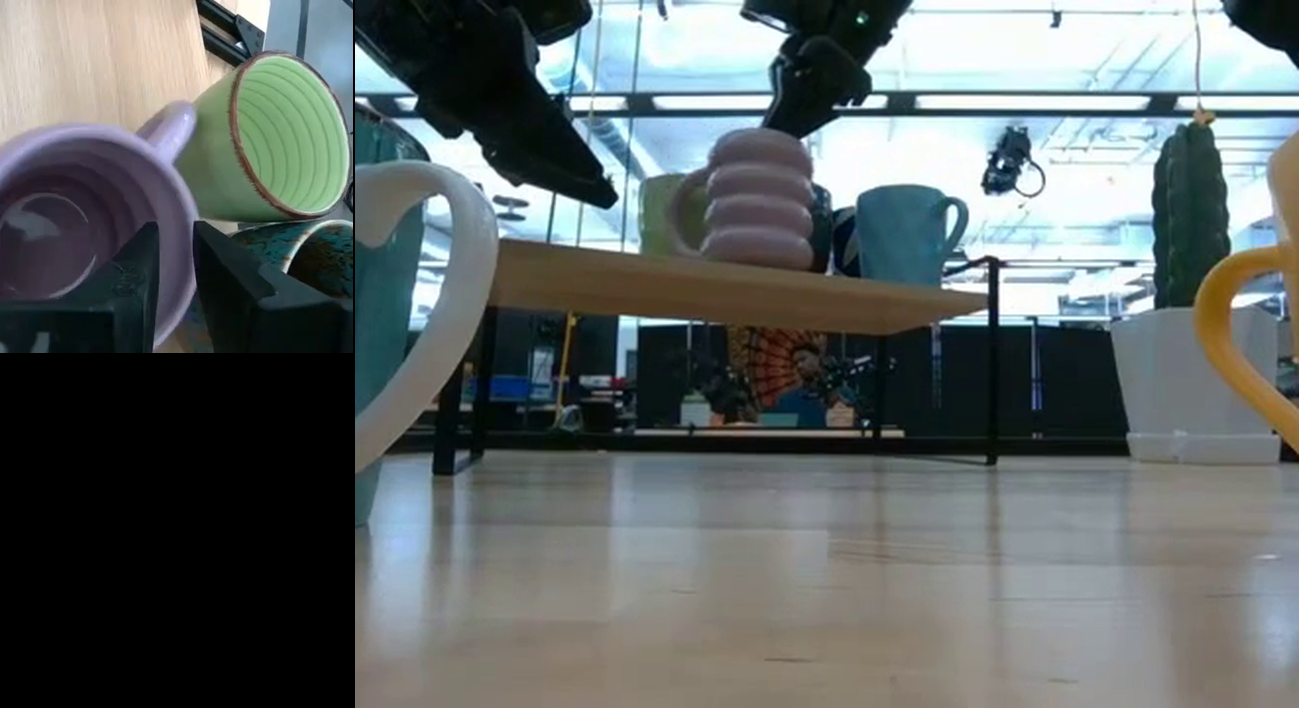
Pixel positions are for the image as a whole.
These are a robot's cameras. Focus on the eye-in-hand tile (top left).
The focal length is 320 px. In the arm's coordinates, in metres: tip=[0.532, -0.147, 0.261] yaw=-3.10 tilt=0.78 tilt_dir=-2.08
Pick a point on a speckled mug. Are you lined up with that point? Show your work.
Speckled mug: at (328, 260)
Going straight down, the gripper lands at: (45, 257)
Error right in the image ≈ 0.114 m
Error up in the image ≈ -0.007 m
Image right, in the arm's axes = (cos(yaw), sin(yaw)) = (cos(-3.10), sin(-3.10)) = (-0.999, -0.042)
Image up, in the arm's axes = (-sin(yaw), cos(yaw)) = (0.042, -0.999)
Move = error right · image right + error up · image up = 0.114 · (-0.999, -0.042) + (-0.007) · (0.042, -0.999) = (-0.114, 0.002) m
Goal = tip + move = (0.532, -0.147) + (-0.114, 0.002) = (0.418, -0.145) m
Length of the move = √((-0.114)² + 0.002²) = 0.114 m
Lined up (within 0.02 m)? 0.114 ≥ 0.02, so no
